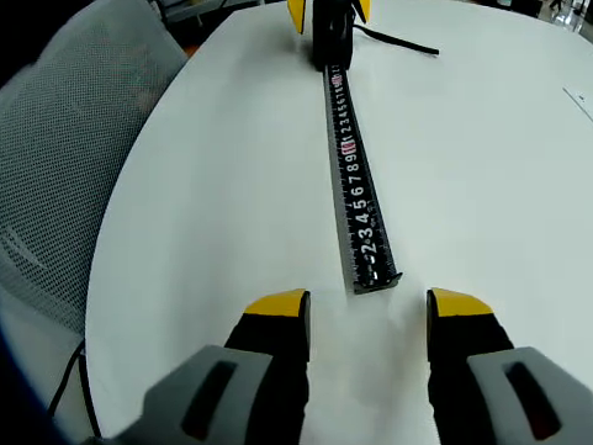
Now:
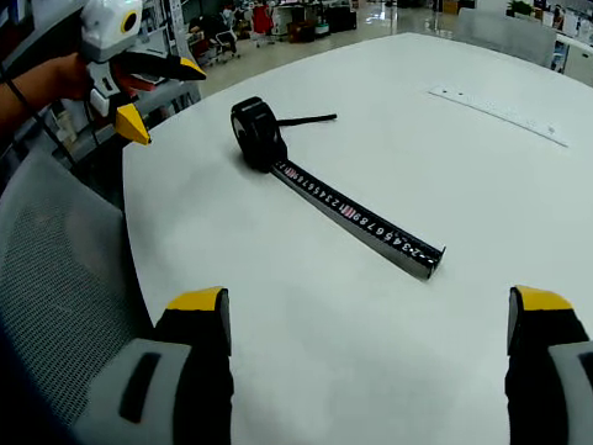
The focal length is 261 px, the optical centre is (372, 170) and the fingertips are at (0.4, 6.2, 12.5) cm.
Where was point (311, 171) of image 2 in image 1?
[361, 90]
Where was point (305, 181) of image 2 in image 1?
[340, 94]
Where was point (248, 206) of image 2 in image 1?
[272, 93]
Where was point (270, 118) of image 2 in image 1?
[348, 11]
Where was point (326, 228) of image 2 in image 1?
[316, 152]
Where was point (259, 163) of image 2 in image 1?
[317, 58]
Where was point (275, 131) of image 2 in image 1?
[346, 27]
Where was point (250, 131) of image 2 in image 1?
[325, 19]
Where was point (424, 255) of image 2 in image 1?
[374, 260]
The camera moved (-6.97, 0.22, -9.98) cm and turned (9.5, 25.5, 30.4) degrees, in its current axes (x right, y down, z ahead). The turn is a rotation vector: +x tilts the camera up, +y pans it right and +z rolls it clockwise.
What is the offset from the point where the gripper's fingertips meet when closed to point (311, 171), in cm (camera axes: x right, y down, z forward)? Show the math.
Same point in image 1: (361, 90)
Lens distortion: small
With the camera's turn undone = (361, 90) rotated by (-9.5, -25.5, -30.4) degrees = (207, 177)
Disparity in x = 207 − 311 = -104 px
Pixels from centre = 207 − 372 = -165 px
Depth = (focal length × move right − pixels from centre × move ahead) ÷ disparity = (261 × (-6.97) − (-165) × (-9.98)) ÷ (-104) = (-1819.17 − 1646.7) ÷ (-104) = -3465.87 ÷ (-104) = 33.3 cm
Right of the camera = (x − centre x) × depth ÷ focal length = (311 − 372) × 33.3 ÷ 261 = -7.8 cm
Down from the camera = (y − centre y) × depth ÷ focal length = (171 − 170) × 33.3 ÷ 261 = 0.1 cm
Offset = (right, down, depth) − fingertips = (-7.8, 0.1, 33.3) − (0.4, 6.2, 12.5) = (-8.2, -6.1, 20.8) cm
If I closed now, would that point be between the fingertips? no
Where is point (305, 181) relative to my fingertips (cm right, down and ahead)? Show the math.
Same point in image 1: (340, 94)
Lens distortion: small
With the camera's turn undone = (340, 94) rotated by (-9.5, -25.5, -30.4) degrees = (183, 192)
Disparity in x = 183 − 305 = -122 px
Pixels from centre = 183 − 372 = -189 px
Depth = (focal length × move right − pixels from centre × move ahead) ÷ disparity = (261 × (-6.97) − (-189) × (-9.98)) ÷ (-122) = (-1819.17 − 1886.22) ÷ (-122) = -3705.39 ÷ (-122) = 30.4 cm
Right of the camera ≈ -8.0 cm
Down from the camera ≈ 1.4 cm
Offset = (right, down, depth) − fingertips = (-8.0, 1.4, 30.4) − (0.4, 6.2, 12.5) = (-8.4, -4.8, 17.9) cm
If I closed now, would that point be between the fingertips? no
